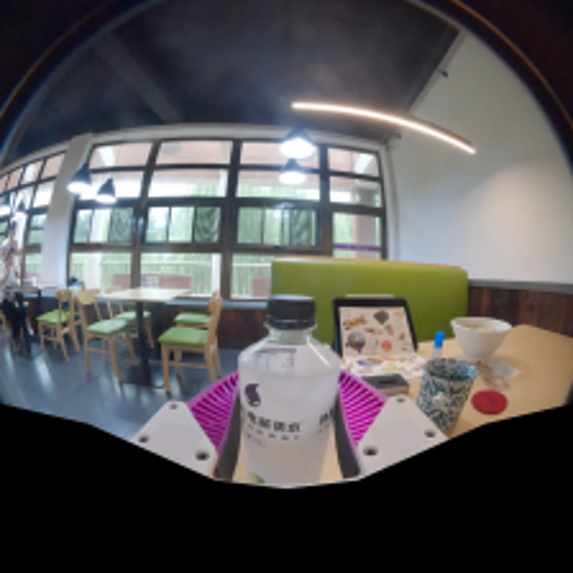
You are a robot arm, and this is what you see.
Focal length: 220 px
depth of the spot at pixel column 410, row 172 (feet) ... 7.6
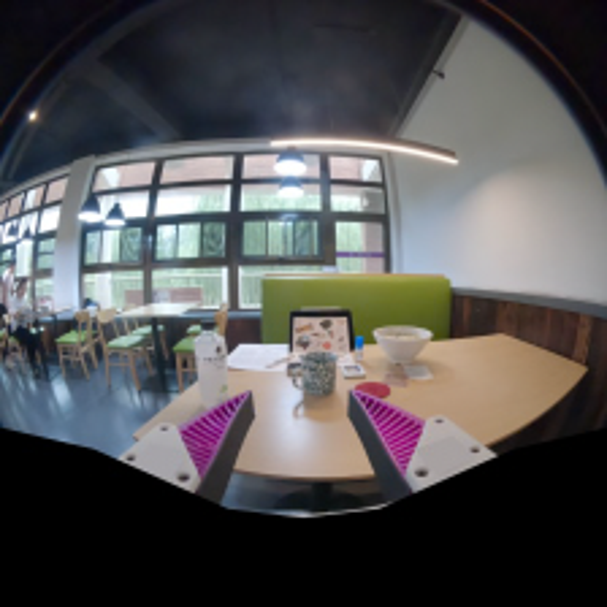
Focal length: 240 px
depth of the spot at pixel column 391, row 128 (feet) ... 8.3
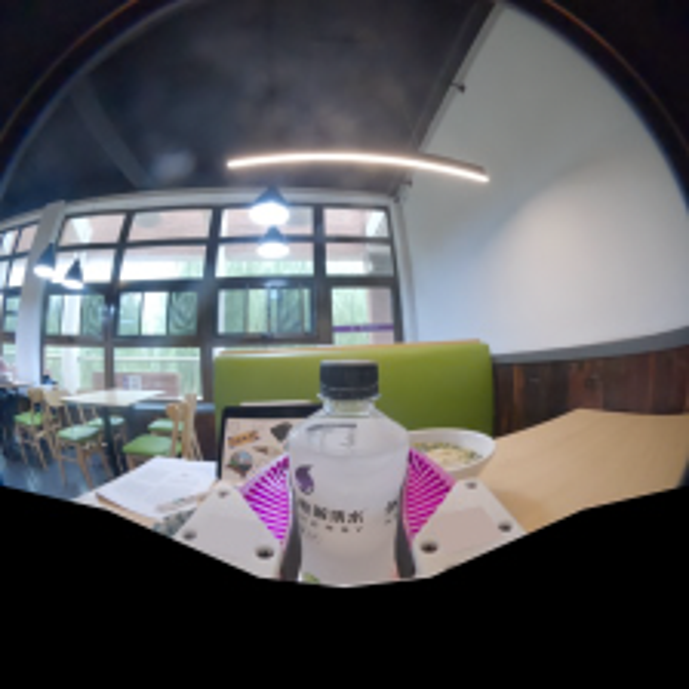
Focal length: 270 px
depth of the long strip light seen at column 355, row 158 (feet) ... 3.3
